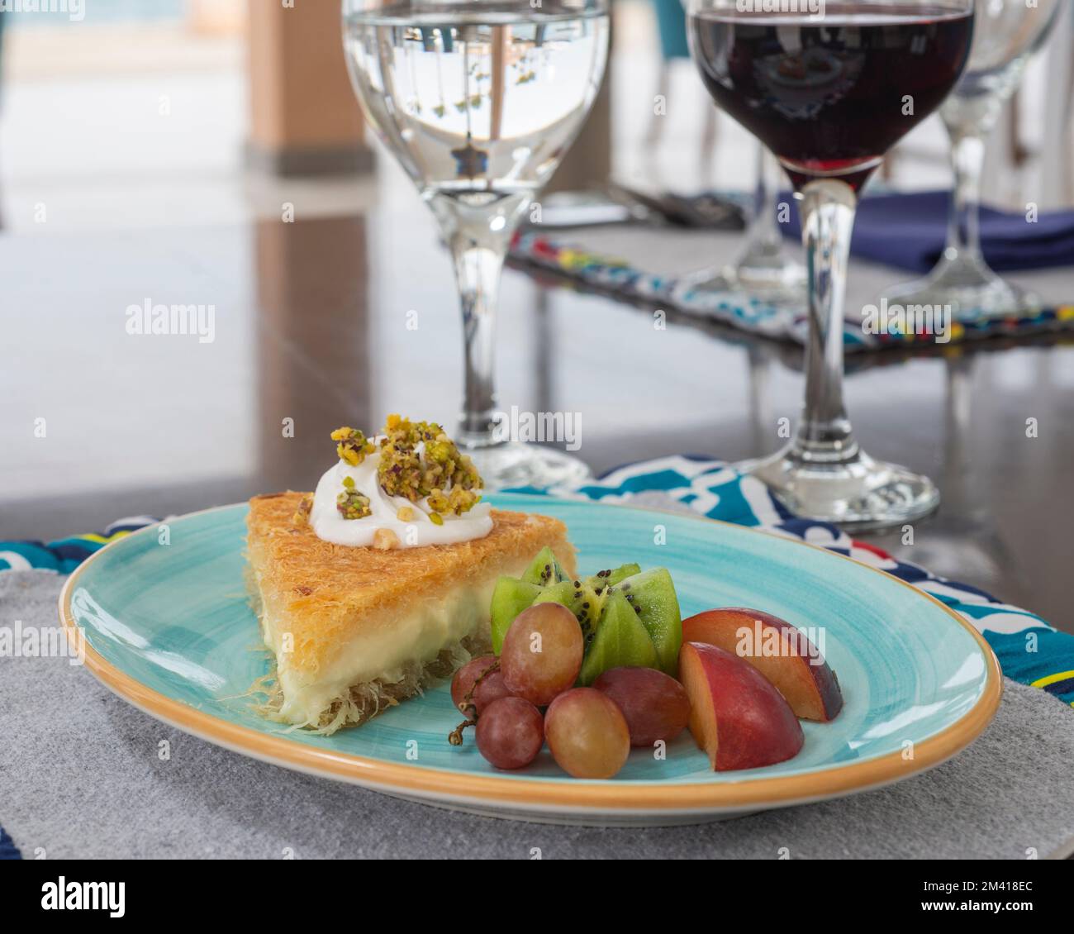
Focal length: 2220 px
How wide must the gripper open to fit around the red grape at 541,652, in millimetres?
Probably around 20 millimetres.
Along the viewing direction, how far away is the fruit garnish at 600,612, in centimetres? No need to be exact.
Its depth is about 57 centimetres.
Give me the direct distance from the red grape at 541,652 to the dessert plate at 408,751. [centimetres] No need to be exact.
Looks like 4 centimetres.
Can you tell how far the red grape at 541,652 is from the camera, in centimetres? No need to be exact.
The depth is 55 centimetres.
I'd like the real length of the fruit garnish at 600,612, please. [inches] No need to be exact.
close to 2 inches
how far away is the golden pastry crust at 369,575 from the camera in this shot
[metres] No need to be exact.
It's roughly 0.61 metres from the lens.
